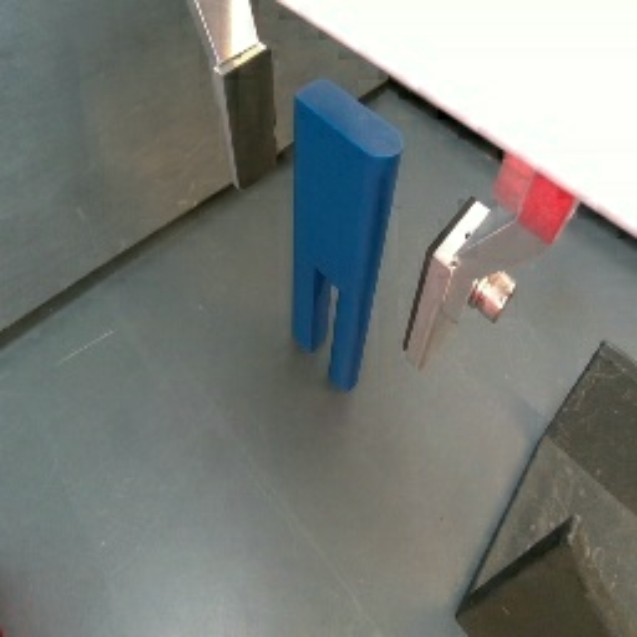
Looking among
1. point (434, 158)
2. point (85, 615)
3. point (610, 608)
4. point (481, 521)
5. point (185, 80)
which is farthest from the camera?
point (434, 158)

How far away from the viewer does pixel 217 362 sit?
0.196m

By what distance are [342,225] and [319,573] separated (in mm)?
101

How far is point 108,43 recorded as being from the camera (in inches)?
8.26

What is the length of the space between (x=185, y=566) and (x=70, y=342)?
0.107 metres

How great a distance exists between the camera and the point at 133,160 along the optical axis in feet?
0.717

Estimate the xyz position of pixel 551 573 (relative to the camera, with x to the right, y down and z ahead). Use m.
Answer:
(0.060, 0.048, 0.096)

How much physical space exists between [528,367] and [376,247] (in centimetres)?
12.0

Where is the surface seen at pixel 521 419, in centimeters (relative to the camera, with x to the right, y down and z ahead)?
(10.3, 3.7, 18.9)

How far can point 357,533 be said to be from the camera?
0.159 metres

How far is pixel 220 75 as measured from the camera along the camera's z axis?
127mm

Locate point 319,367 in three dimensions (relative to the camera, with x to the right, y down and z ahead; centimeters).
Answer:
(0.4, 1.8, 19.8)

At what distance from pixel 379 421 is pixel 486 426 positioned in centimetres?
5.2

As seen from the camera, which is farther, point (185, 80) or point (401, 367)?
point (185, 80)

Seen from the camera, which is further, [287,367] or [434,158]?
[434,158]

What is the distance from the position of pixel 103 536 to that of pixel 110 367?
0.062 meters

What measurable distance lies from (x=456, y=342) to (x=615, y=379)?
69 mm

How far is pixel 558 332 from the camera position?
217 mm

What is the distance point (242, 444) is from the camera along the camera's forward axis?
175mm

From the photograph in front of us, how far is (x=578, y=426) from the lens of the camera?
171 millimetres

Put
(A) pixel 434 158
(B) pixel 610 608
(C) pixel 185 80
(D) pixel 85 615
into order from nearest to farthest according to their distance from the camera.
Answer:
(B) pixel 610 608 → (D) pixel 85 615 → (C) pixel 185 80 → (A) pixel 434 158

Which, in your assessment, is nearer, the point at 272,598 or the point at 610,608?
the point at 610,608

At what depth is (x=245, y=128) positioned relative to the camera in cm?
14.1
